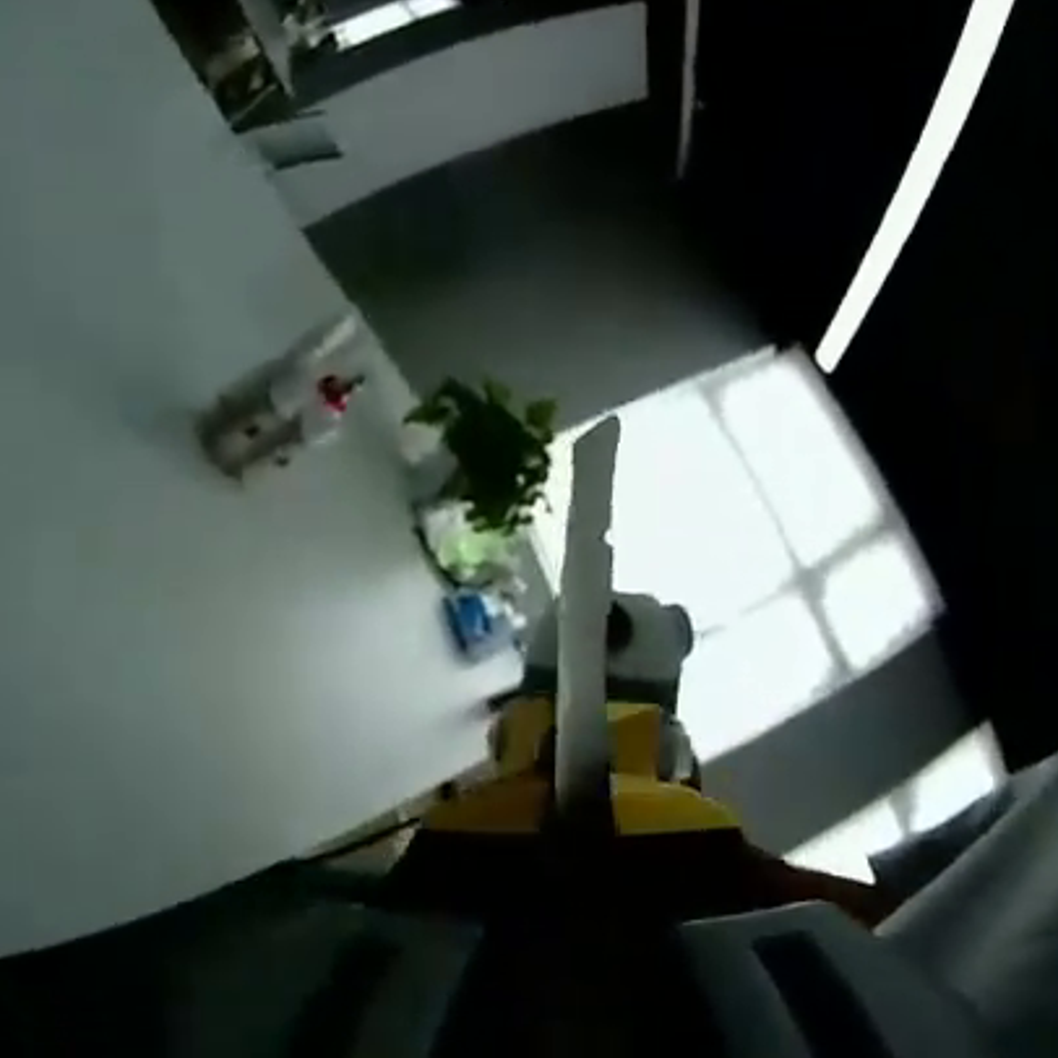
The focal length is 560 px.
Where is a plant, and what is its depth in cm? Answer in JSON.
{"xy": [499, 446], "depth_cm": 123.3}
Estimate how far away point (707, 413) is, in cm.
284.7
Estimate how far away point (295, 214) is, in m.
2.411
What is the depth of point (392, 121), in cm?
214.7
